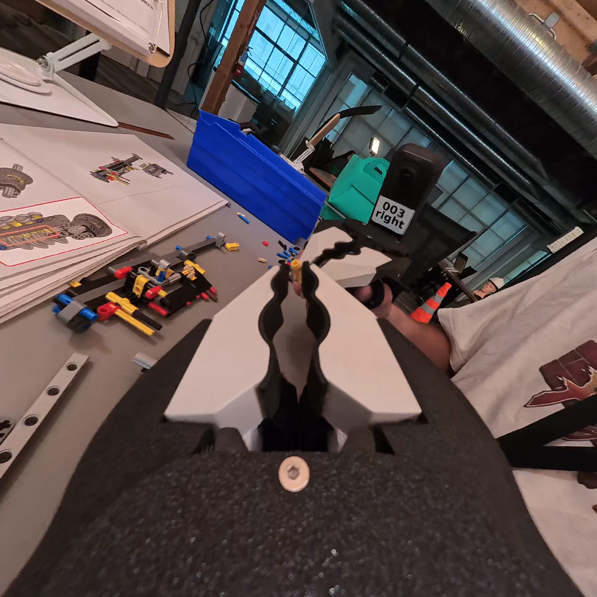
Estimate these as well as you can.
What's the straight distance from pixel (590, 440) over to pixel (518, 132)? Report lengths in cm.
~586.9 cm

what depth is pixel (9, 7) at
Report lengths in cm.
The depth is 230.2 cm.

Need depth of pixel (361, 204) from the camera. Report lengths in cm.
Somewhere near 134.0 cm.

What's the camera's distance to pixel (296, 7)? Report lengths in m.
That's 4.475 m.

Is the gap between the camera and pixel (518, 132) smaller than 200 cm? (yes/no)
no

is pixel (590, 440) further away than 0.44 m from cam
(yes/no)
no

